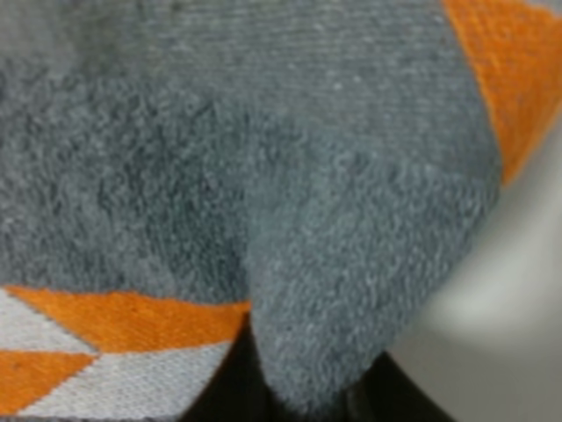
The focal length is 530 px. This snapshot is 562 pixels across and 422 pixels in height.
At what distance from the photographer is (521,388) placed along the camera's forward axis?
0.405 feet

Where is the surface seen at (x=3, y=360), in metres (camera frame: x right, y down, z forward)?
(-0.068, 0.036, 0.131)

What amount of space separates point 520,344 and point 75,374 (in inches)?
4.10

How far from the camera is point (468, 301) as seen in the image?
118mm

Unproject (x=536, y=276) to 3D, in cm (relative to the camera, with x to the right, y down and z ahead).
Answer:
(5.4, 1.4, 11.5)

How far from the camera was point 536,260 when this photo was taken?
0.372ft

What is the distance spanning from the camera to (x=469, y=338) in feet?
0.396

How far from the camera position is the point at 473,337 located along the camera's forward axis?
0.121 metres

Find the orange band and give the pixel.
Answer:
(162, 321)

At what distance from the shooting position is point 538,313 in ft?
0.386

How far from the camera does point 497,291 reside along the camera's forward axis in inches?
4.58

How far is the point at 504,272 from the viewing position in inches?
4.53

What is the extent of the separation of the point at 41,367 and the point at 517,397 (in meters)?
0.113

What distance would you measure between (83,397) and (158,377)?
0.019 metres

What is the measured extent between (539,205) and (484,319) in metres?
0.028
